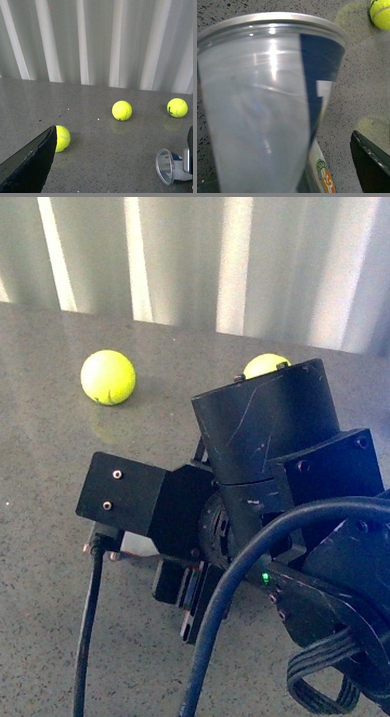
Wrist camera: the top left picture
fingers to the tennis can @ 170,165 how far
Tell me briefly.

Measured at the fingertips, my distance to the tennis can @ 170,165 is 287mm.

